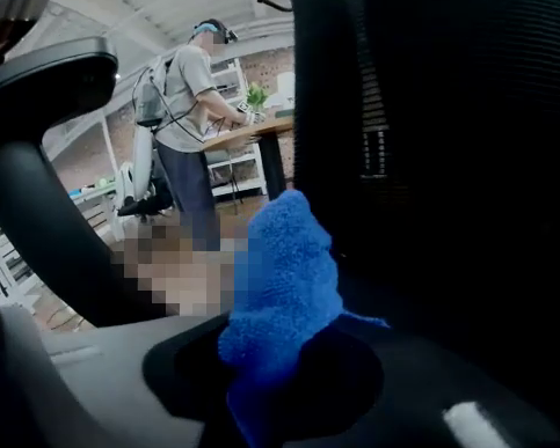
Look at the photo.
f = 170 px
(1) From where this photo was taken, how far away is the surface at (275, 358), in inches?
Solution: 2.6 in.
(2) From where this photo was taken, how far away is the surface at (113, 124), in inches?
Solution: 91.7 in.
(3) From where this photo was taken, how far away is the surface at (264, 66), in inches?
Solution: 89.4 in.
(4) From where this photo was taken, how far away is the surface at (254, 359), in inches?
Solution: 2.6 in.
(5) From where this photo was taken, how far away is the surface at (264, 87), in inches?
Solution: 95.6 in.
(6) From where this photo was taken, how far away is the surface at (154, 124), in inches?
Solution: 28.8 in.
